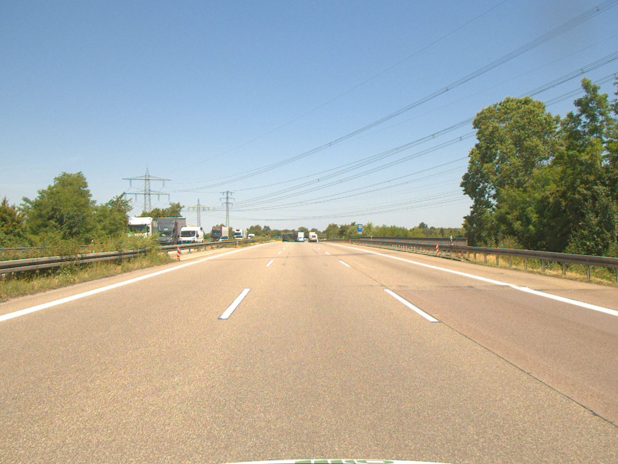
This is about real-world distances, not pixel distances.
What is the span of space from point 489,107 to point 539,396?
58043 mm

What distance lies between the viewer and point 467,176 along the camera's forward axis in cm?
5876

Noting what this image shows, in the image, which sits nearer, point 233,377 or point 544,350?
point 233,377

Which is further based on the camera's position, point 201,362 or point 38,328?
point 38,328

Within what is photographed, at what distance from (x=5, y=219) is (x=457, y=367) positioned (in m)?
68.8

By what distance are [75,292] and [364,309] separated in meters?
7.95

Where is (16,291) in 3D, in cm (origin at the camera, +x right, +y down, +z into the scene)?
(-707, 138, 1509)

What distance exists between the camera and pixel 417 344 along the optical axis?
875cm

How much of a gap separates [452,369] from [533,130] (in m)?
50.9

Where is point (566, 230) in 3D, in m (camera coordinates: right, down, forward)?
(13.95, -0.06, 33.68)

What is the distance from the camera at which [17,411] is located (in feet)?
17.6

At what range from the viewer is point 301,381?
656 centimetres

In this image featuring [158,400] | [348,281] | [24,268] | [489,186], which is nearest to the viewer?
[158,400]

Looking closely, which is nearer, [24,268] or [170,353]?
[170,353]

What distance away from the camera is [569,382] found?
6.52m

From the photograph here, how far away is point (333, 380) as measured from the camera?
659 cm

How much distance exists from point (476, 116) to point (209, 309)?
52875mm

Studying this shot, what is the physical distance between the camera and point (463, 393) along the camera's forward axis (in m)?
6.04

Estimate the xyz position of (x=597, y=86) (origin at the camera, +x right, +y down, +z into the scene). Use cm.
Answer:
(1479, -710, 3185)

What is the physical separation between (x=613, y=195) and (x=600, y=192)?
1.53 meters

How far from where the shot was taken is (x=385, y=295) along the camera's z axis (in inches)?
618

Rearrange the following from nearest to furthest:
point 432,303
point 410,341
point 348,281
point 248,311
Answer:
point 410,341, point 248,311, point 432,303, point 348,281

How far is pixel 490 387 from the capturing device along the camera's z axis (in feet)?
20.8
